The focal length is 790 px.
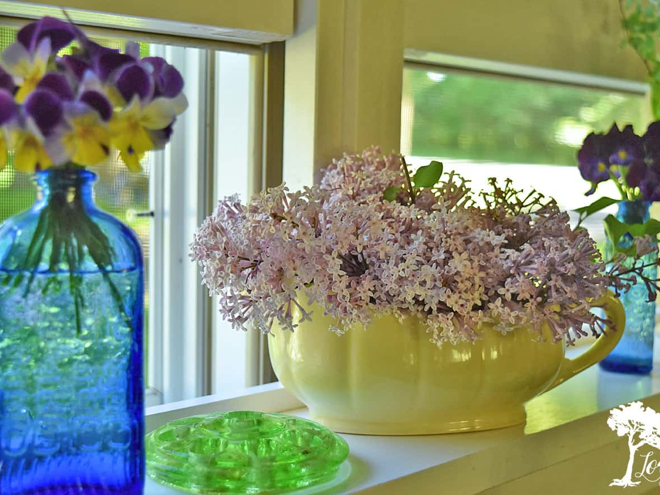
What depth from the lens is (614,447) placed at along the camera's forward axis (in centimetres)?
91

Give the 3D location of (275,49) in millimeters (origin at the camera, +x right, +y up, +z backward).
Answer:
(-64, 232, -927)

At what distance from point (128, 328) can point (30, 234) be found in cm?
9

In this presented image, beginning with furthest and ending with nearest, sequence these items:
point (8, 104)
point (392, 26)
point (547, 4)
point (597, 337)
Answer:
point (547, 4), point (392, 26), point (597, 337), point (8, 104)

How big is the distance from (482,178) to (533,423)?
58 centimetres

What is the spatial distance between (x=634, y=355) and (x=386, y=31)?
556 mm

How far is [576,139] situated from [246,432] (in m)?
1.04

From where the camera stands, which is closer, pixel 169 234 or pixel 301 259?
pixel 301 259

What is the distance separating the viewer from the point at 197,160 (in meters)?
1.01

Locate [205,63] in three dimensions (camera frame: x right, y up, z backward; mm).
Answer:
(-157, 231, -997)

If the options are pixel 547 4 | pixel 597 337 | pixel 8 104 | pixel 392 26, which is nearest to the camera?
pixel 8 104

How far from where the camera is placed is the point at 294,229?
0.68 metres

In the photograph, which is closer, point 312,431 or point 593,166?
point 312,431

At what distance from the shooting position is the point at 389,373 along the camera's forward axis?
0.72 m

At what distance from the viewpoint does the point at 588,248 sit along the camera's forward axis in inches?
27.6

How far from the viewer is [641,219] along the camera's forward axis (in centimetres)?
107

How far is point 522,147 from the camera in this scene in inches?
55.2

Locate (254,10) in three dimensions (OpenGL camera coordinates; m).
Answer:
(-0.08, 0.25, -0.83)

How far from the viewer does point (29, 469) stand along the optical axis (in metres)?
0.53

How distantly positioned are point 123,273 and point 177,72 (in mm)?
142

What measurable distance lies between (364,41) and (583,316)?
16.0 inches

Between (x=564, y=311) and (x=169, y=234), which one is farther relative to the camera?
(x=169, y=234)

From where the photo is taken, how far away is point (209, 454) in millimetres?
629
